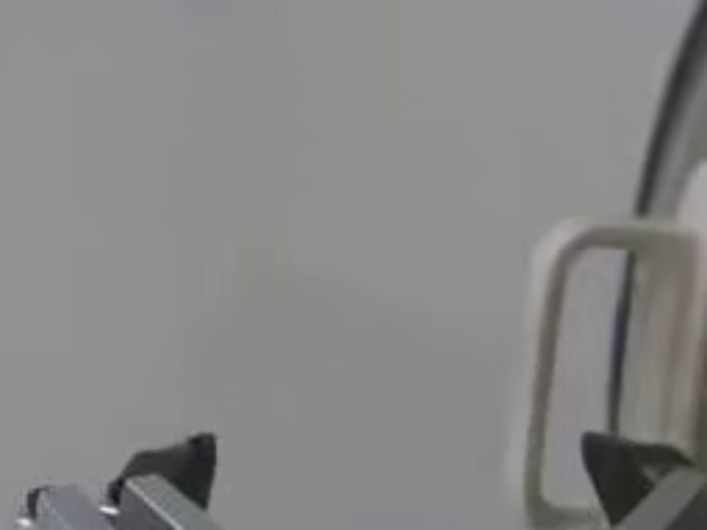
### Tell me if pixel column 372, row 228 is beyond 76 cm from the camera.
No

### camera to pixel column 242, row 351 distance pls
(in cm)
I'd say 59.7 cm.

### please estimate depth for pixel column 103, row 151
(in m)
0.586 m or so.

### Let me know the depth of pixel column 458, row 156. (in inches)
Close to 22.7 in.

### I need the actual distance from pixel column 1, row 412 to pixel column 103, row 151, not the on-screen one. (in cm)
I get 18.7 cm.

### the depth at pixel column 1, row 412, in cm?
I'd estimate 60.8 cm.

